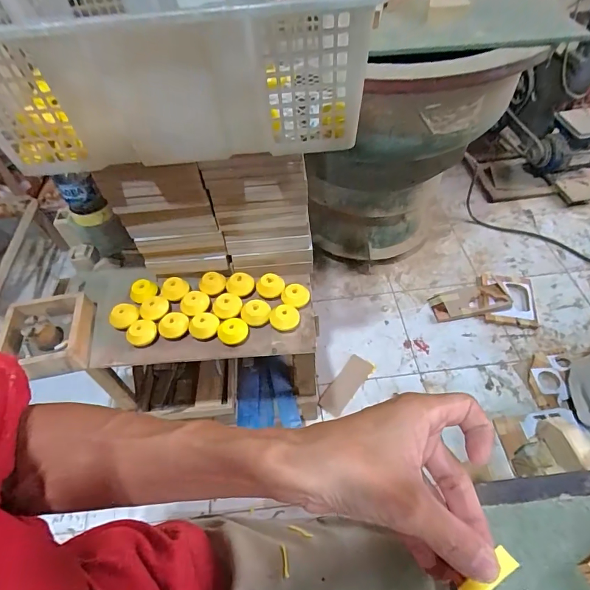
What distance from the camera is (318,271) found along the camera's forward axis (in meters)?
1.339

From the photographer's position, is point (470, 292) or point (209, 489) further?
point (470, 292)

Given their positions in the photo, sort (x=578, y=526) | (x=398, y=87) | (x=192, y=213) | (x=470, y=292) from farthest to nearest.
(x=470, y=292), (x=398, y=87), (x=192, y=213), (x=578, y=526)

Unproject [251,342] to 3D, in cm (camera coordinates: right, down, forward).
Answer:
(-7.1, 7.7, 63.4)

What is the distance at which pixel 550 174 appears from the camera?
1498mm

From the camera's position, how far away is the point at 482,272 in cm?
131.4

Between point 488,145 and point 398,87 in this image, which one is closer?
point 398,87

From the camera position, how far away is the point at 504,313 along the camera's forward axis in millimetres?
1186

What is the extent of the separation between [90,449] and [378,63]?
0.791 metres

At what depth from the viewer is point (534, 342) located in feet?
3.719

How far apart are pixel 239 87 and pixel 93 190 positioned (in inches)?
16.77

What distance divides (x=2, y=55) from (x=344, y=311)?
102.4 cm

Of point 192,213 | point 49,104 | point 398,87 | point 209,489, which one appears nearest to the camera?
point 209,489

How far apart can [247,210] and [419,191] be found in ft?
2.322

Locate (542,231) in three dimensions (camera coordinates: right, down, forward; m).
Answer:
(0.912, -0.234, 1.426)

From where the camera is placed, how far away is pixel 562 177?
1.491 meters

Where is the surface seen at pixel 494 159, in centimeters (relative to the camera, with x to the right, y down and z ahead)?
(86.3, -58.6, 167.4)

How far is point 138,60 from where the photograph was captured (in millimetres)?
403

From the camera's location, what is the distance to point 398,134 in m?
0.846

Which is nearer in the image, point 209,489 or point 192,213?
point 209,489

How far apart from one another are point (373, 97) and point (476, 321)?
76.1cm

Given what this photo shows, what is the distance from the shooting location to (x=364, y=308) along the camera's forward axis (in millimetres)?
1263

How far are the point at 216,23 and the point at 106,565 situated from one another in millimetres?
496
